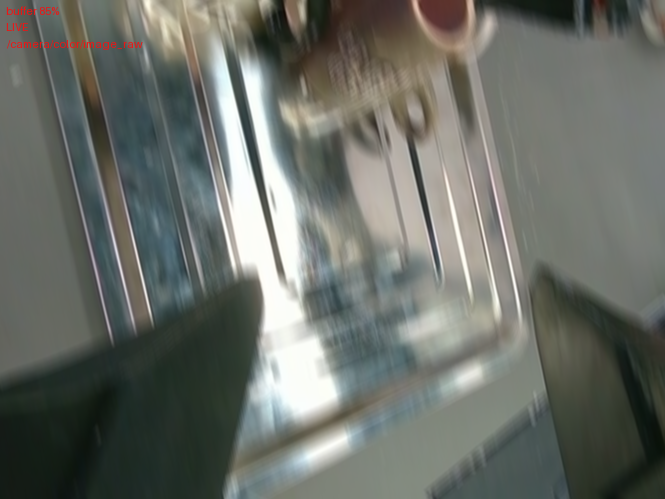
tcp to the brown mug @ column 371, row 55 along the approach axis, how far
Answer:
15.0 centimetres
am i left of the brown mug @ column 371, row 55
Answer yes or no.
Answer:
No
